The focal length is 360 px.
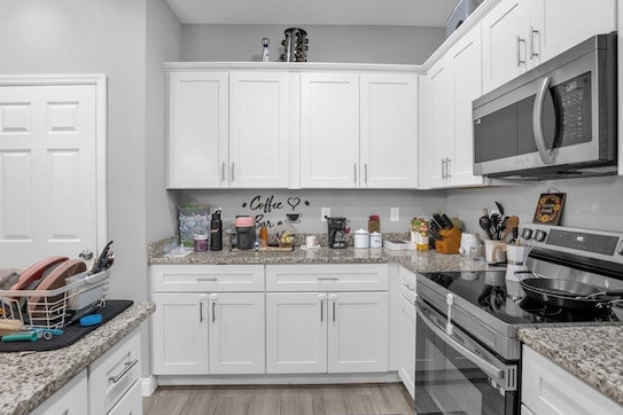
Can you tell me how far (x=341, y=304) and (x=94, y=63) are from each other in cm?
239

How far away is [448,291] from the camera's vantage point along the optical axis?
62.3 inches

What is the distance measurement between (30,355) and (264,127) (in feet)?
7.55

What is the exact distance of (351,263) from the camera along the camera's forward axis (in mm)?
2604

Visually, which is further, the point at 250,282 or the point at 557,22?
the point at 250,282

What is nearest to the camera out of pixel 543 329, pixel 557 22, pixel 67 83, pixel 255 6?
pixel 543 329

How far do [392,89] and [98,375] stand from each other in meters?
2.74

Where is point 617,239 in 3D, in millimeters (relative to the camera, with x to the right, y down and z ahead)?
(1211, 124, 1461)

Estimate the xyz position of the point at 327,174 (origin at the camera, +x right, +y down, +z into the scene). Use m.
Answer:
(0.13, -0.27, 2.98)

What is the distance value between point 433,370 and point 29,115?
2.97 m

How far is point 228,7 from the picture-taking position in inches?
115

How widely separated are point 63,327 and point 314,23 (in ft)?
9.92

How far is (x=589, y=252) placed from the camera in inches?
62.0

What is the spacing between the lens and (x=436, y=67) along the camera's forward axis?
2.72 meters

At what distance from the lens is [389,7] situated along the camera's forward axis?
294 cm

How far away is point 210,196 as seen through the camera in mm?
3213

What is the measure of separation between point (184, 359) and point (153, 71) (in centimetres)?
207

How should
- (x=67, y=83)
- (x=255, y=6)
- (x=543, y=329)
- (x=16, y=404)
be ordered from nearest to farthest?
(x=16, y=404) → (x=543, y=329) → (x=67, y=83) → (x=255, y=6)

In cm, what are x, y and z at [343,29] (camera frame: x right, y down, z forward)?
(29, -160, 325)

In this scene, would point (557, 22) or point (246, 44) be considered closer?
point (557, 22)

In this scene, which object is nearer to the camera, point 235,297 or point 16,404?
point 16,404

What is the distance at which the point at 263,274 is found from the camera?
8.47 ft

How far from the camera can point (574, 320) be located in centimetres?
116
